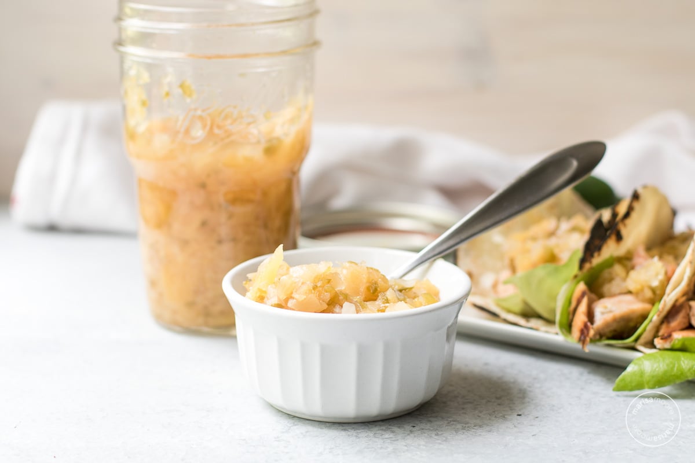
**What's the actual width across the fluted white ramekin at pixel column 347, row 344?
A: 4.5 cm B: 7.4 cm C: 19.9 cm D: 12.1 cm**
B

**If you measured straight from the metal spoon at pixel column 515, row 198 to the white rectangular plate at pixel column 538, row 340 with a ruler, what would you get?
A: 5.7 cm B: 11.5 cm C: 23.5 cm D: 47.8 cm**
A

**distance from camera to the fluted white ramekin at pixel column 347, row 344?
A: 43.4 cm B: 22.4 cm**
A

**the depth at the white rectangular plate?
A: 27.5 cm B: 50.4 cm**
B

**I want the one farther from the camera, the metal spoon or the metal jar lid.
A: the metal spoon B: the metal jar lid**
B

